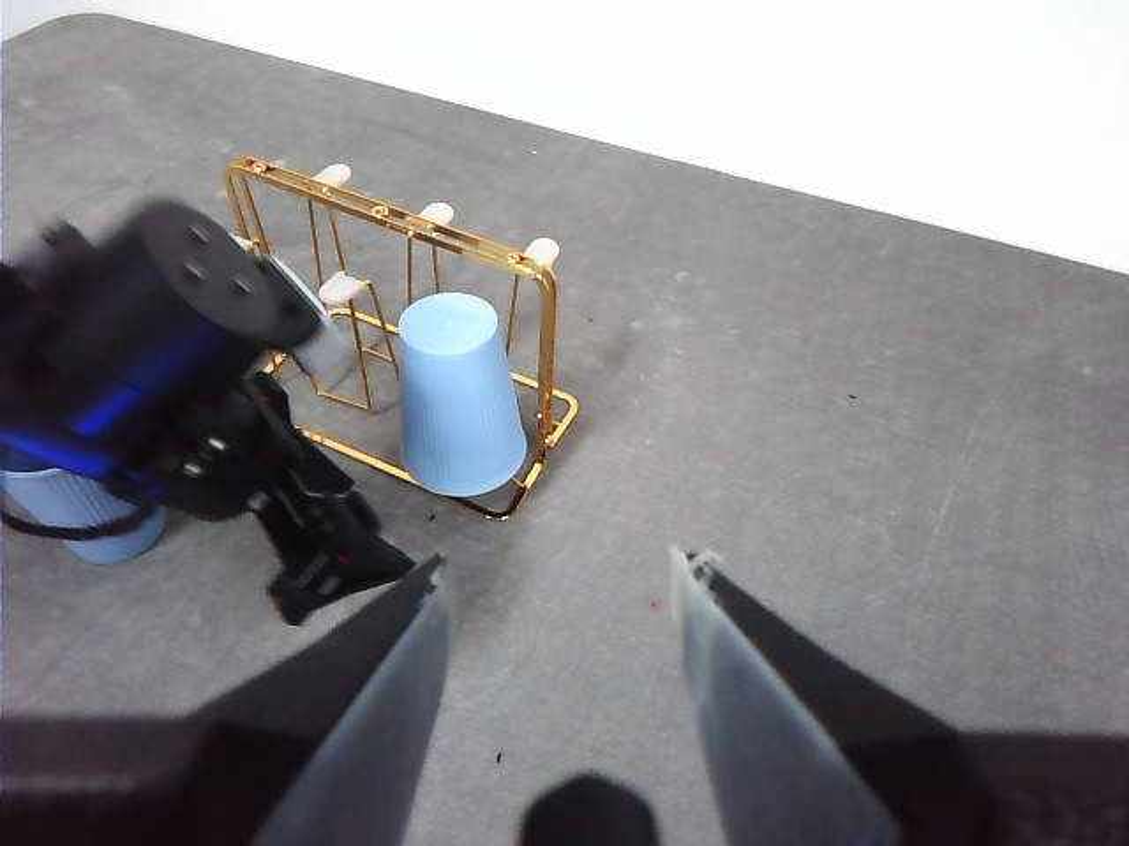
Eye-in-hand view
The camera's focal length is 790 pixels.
### Horizontal position check: is the rack at <284, 177> right or left of the racked cup in the image?
(A) left
(B) right
A

### If the gripper fingers can only open to 45 millimetres, is the racked cup too wide to fit between them?
(A) Yes
(B) No
A

### Which direction on screen, down or up, brings the racked cup to the rack at <284, 177>?
(A) up
(B) down
A

